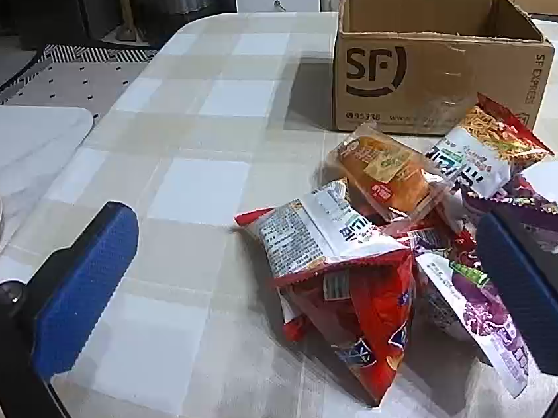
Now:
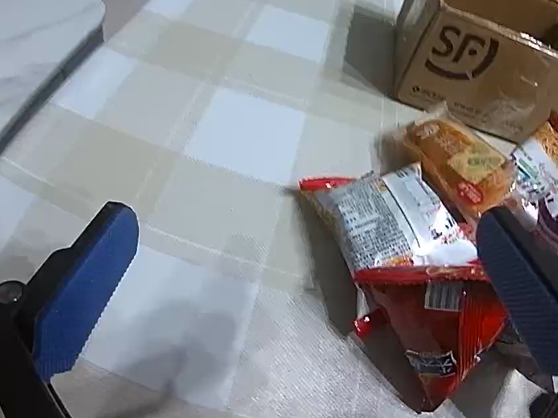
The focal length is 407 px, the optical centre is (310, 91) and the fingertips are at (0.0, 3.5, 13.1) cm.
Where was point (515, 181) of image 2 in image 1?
[432, 170]
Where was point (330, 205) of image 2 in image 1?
[257, 231]
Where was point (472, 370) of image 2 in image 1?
[404, 359]
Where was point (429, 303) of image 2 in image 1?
[327, 294]
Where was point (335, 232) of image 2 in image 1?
[266, 254]
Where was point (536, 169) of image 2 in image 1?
[460, 153]
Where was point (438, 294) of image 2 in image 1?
[332, 284]
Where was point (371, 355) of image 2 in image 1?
[312, 357]
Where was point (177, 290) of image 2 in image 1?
[143, 321]
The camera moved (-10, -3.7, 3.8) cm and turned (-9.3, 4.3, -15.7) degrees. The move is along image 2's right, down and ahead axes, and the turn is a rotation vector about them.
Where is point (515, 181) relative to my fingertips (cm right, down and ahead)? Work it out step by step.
In image 1: (432, 170)
Lens distortion: too large to triangulate
Depth ~ 27.4 cm
Right of the camera ~ 15.5 cm
Down from the camera ~ 6.9 cm
From the fingertips = (right, down, depth) - fingertips = (15.5, 6.9, 27.4) - (0.0, 3.5, 13.1) = (15.5, 3.4, 14.3) cm
Between the fingers? no
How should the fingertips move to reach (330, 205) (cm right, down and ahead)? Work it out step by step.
In image 1: (257, 231)
Lens distortion: small
Corrected for the turn = (257, 231) rotated by (9.3, -4.3, 15.7) degrees = (202, 140)
Parallax in x = 202 - 330 = -128 px
Pixels from centre = 202 - 310 = -108 px
Depth = (focal length * move right - pixels from centre * move ahead) / parallax = (407 * (-10) - (-108) * 3.8) / (-128) = (-4070 - (-410.4)) / (-128) = -3659.6 / (-128) = 28.6 cm
Right of the camera ~ 1.5 cm
Down from the camera ~ 8.3 cm
From the fingertips = (right, down, depth) - fingertips = (1.5, 8.3, 28.6) - (0.0, 3.5, 13.1) = (1.5, 4.8, 15.5) cm
Between the fingers? no
